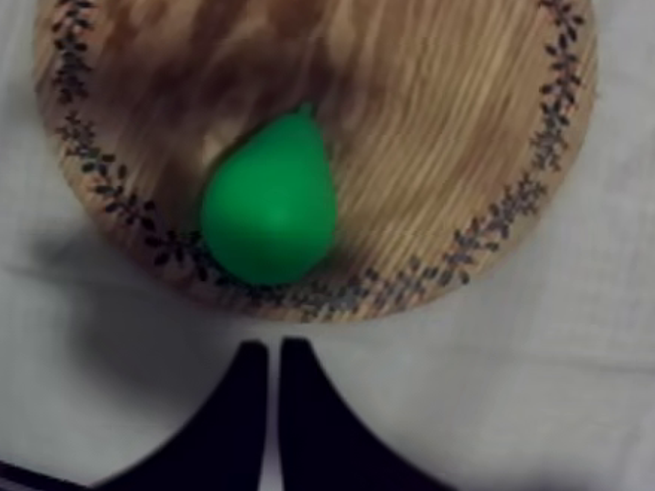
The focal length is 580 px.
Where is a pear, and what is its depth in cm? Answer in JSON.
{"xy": [270, 209], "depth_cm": 24.3}
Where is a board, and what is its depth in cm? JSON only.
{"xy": [435, 70], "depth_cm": 28.6}
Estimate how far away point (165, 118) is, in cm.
28.8
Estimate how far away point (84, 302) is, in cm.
30.3
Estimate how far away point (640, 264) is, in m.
0.304
